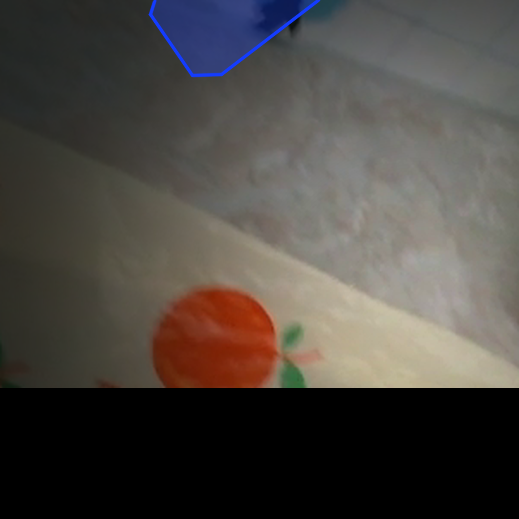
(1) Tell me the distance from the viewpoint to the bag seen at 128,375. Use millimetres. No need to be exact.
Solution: 306 millimetres
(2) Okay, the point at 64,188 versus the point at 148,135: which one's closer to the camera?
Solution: the point at 64,188
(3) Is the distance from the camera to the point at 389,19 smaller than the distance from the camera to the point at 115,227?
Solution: no
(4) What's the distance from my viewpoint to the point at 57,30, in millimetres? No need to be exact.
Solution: 436 millimetres
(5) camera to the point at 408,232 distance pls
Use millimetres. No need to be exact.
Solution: 461 millimetres
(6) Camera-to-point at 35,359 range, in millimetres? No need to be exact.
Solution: 296 millimetres
